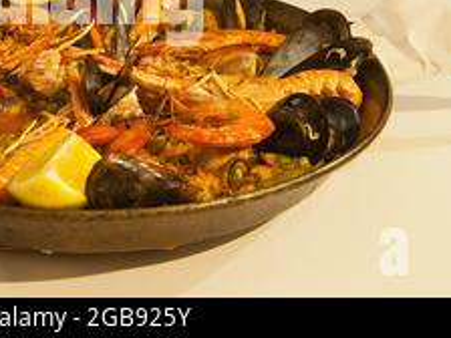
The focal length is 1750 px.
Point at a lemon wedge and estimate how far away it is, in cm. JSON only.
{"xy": [55, 176], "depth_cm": 94.0}
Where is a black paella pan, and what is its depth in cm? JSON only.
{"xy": [91, 222], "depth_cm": 93.0}
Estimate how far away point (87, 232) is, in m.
0.938
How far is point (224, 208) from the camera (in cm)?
94.0
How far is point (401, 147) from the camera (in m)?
1.096
